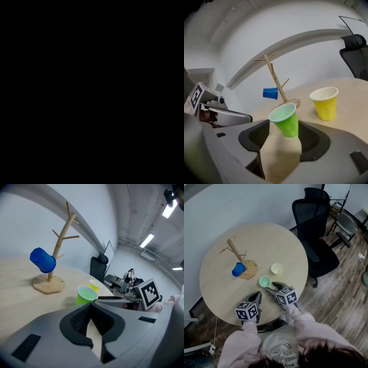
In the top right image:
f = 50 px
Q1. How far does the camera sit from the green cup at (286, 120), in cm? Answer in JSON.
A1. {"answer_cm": 9.9}

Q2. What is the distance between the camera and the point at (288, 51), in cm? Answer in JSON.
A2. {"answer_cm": 75.0}

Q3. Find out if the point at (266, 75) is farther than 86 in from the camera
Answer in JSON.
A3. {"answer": false}

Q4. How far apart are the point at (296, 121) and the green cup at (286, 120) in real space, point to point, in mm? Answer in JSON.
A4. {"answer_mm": 37}

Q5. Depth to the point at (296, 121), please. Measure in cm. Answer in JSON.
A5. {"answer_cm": 11.5}

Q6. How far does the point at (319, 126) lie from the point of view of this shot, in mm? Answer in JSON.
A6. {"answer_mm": 51}

